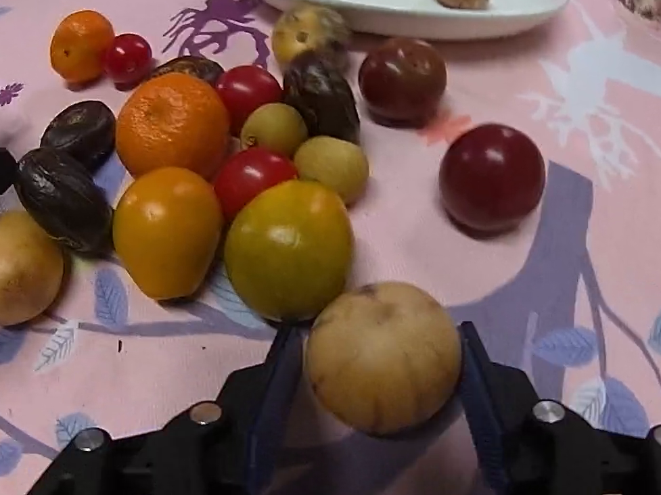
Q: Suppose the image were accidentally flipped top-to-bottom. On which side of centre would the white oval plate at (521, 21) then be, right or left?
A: right
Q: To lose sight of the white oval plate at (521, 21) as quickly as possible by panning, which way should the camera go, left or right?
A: left
